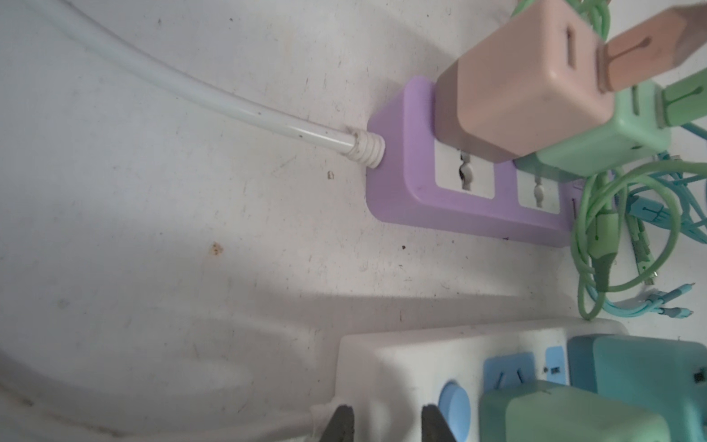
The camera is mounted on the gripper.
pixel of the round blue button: 454,405
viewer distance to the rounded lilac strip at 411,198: 114mm
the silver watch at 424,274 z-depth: not visible
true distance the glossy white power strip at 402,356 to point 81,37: 135mm
